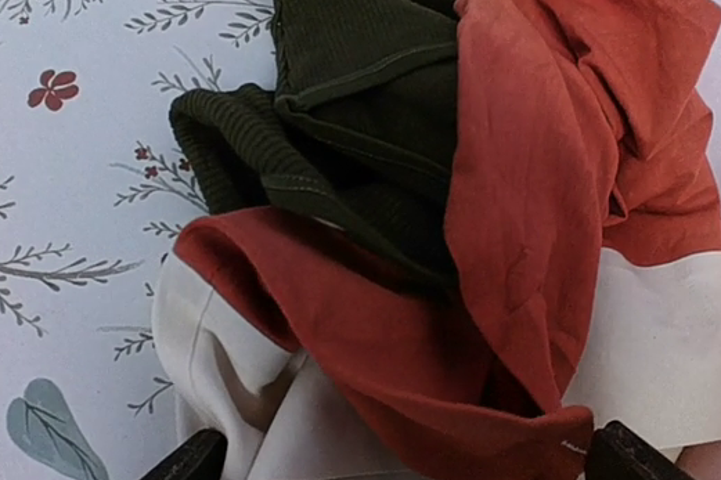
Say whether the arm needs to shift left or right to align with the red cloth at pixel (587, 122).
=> right
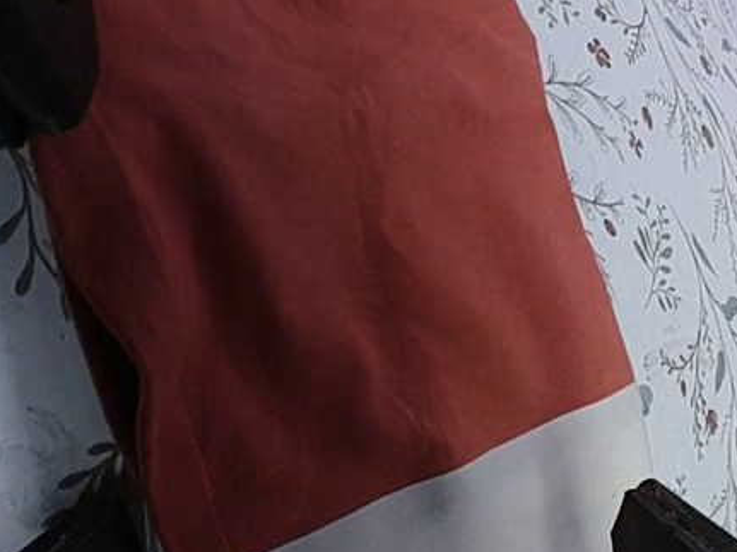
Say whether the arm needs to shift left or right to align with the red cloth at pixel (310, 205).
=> left
